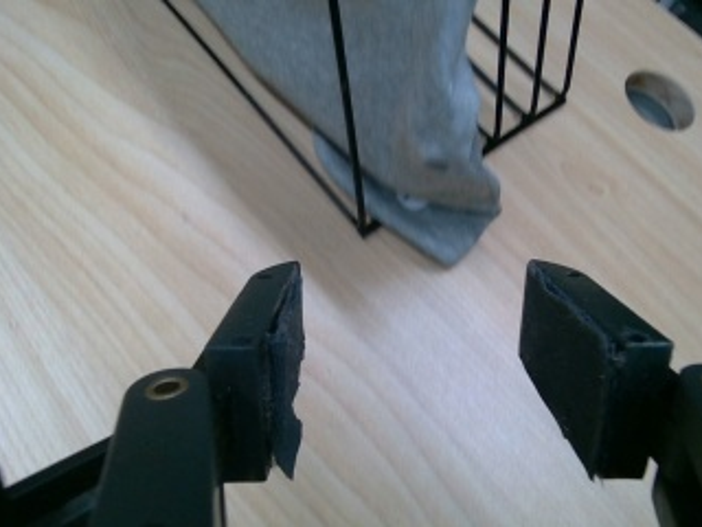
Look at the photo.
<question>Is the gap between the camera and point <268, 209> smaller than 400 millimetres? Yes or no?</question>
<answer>yes</answer>
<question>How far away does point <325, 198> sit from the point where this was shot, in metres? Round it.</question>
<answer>0.23 metres</answer>
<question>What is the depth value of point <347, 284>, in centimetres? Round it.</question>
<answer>21 centimetres</answer>
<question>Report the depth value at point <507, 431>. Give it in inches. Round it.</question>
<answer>8 inches</answer>
